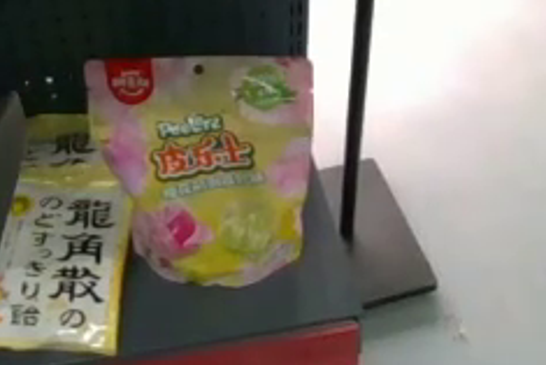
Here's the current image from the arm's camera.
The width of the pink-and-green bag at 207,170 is 0.158 meters.
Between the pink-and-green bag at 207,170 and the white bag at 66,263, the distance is 0.159 meters.
